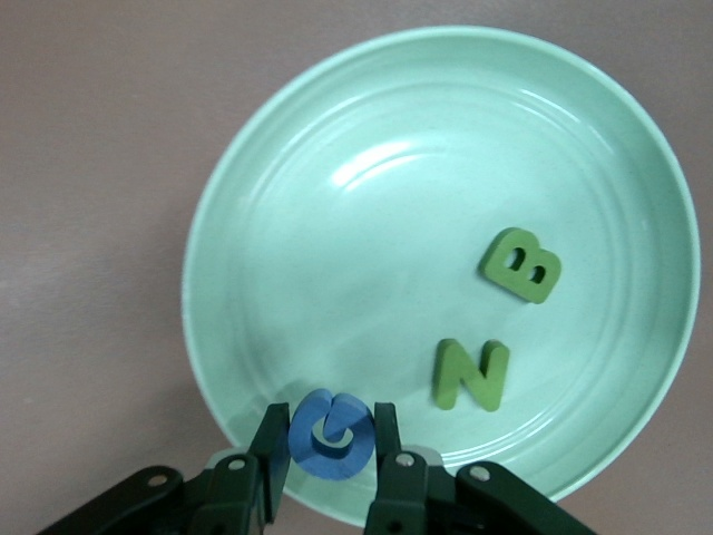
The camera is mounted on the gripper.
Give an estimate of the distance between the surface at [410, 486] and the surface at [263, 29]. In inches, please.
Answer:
6.5 inches.
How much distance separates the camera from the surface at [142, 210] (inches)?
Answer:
6.9 inches.
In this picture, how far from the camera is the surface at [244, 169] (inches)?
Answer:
6.1 inches.
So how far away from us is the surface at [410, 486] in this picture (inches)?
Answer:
4.1 inches.
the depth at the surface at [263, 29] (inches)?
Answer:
6.5 inches.
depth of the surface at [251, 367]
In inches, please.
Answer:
7.0 inches.
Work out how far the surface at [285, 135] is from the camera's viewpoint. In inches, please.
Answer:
6.3 inches.
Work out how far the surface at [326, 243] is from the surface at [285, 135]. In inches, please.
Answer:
1.8 inches.
